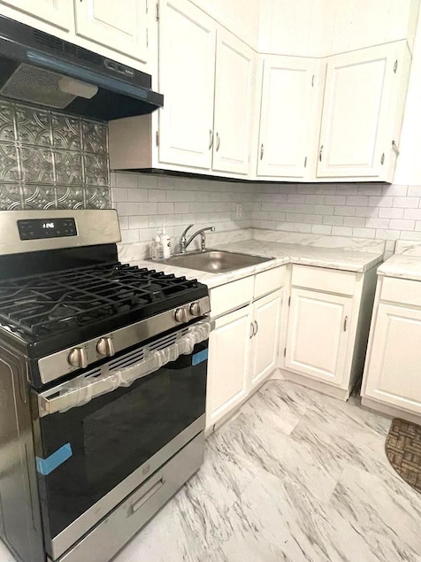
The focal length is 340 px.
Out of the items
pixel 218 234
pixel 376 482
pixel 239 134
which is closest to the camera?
pixel 376 482

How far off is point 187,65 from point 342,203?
156 cm

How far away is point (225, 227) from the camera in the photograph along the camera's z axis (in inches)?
109

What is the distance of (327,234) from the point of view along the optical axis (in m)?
2.74

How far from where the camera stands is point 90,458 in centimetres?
106

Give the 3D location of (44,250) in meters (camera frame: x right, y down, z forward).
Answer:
(-0.72, -0.13, 1.45)

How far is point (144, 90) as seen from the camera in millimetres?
1382

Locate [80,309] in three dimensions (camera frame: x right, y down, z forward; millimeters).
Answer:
(-410, 88, 1059)

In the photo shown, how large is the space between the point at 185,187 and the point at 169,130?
2.15 ft

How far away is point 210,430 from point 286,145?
6.16 ft

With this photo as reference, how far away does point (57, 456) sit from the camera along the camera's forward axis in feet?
3.06

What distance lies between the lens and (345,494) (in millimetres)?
1634

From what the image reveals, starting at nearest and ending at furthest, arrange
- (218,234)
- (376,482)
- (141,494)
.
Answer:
(141,494) < (376,482) < (218,234)

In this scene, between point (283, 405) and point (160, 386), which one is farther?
point (283, 405)

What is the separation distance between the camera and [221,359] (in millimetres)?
1815

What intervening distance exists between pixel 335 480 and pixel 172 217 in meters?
1.70

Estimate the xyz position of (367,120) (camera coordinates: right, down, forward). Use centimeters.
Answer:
(98, -100, 218)

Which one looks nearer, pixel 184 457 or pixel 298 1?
pixel 184 457

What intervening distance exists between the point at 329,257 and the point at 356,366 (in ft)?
2.73

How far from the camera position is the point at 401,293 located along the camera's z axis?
201 cm

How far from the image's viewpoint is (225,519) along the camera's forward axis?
58.2 inches

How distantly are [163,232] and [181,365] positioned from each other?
100 cm
